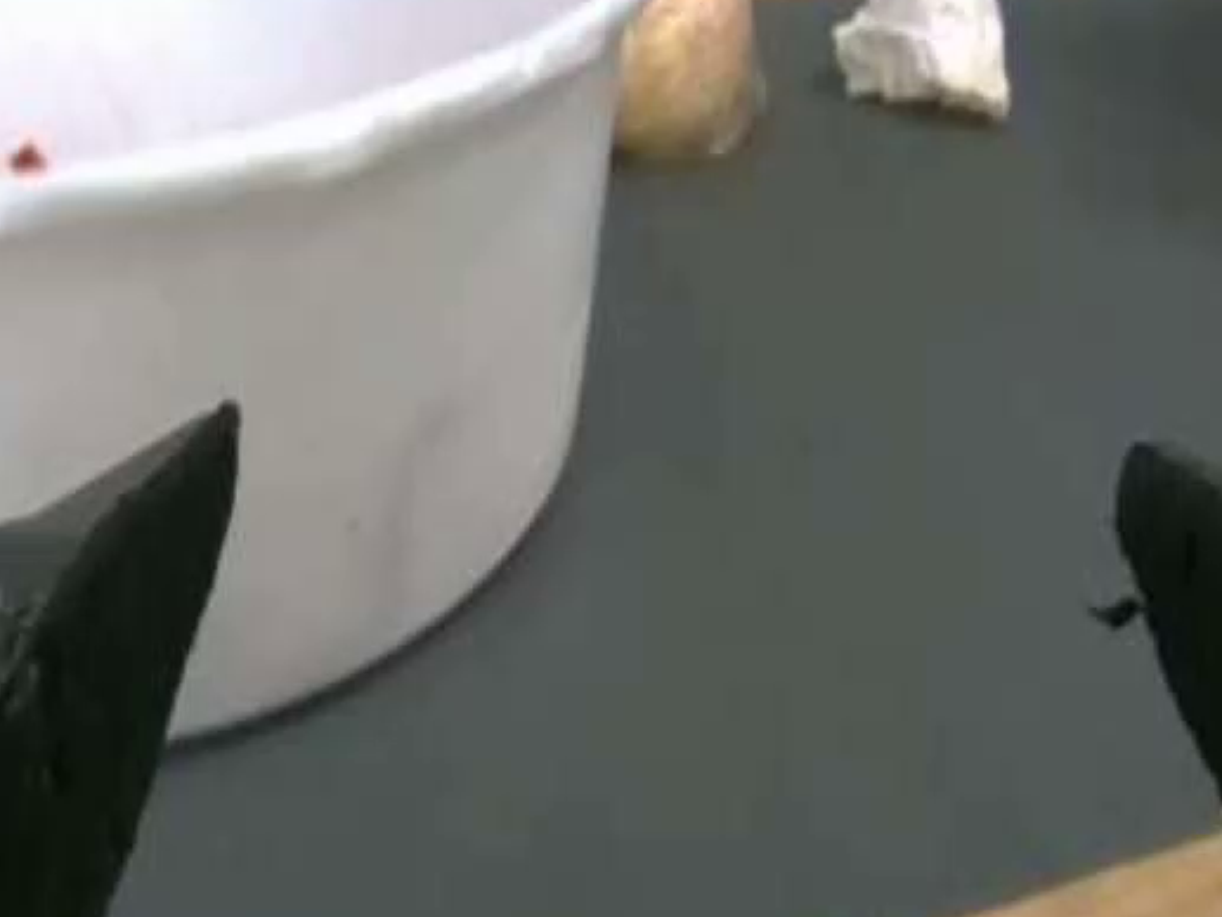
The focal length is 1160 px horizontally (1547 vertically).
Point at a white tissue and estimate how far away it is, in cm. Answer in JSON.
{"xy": [920, 41], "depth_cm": 41.2}
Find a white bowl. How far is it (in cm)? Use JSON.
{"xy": [299, 46], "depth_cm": 31.9}
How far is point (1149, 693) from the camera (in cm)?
21.9
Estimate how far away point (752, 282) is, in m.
0.333
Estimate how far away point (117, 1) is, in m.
0.316
